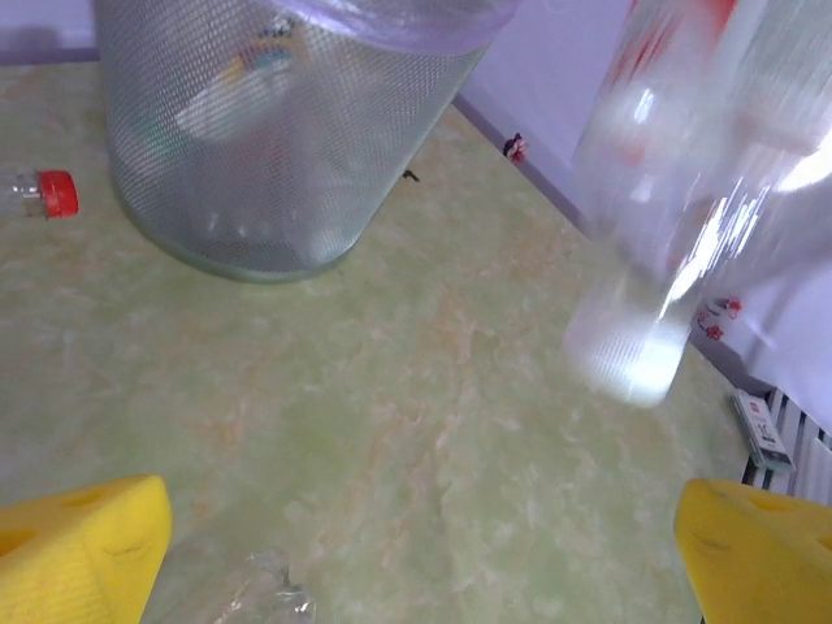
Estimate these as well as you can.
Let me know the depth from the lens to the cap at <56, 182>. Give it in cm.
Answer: Approx. 32.1 centimeters.
